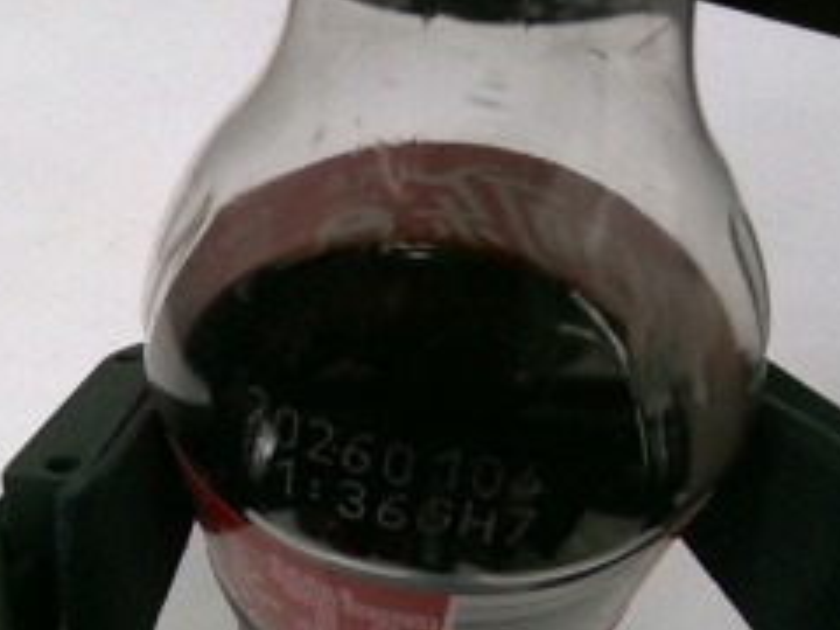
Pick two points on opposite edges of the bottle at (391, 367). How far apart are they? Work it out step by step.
Actual span ≈ 6.7 cm
Edges: (148, 367), (761, 367)
Span in the image = 761 - 148 = 613 px
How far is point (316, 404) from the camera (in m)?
0.069
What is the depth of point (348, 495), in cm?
7.0
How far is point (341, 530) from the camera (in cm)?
7.1
